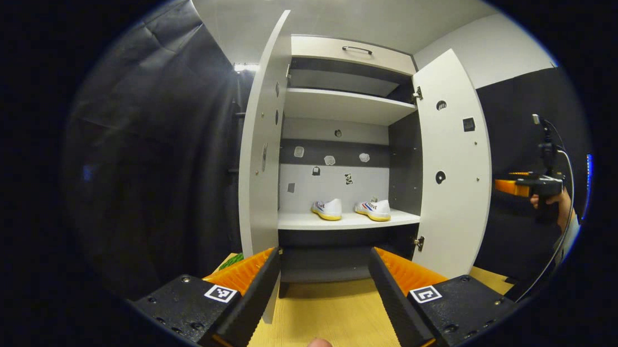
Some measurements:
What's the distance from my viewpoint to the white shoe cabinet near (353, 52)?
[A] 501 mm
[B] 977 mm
A

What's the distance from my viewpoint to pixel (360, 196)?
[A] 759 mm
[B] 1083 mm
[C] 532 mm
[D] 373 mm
A

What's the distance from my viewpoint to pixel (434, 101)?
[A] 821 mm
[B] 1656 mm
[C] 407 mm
C

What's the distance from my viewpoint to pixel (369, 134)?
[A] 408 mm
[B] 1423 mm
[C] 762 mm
C

